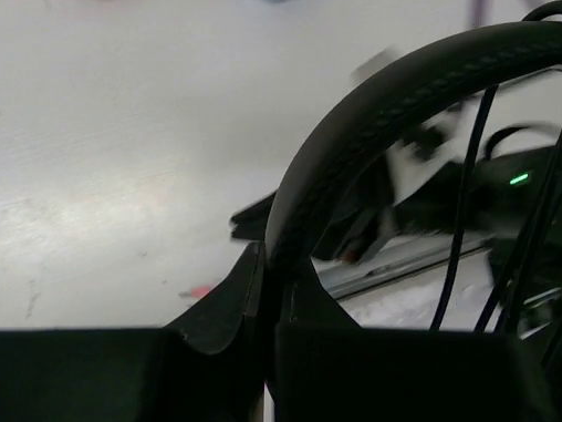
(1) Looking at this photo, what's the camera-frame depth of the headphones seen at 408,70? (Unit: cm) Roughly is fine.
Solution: Around 10cm.
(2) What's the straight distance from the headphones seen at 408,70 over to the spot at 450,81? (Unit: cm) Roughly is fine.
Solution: Around 1cm.
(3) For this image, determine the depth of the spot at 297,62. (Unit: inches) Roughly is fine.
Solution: Around 21in.
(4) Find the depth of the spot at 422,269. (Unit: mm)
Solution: Around 562mm.
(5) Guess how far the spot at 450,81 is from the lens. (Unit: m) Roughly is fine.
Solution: Around 0.10m.
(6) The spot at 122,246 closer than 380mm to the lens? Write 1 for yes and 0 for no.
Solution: 0
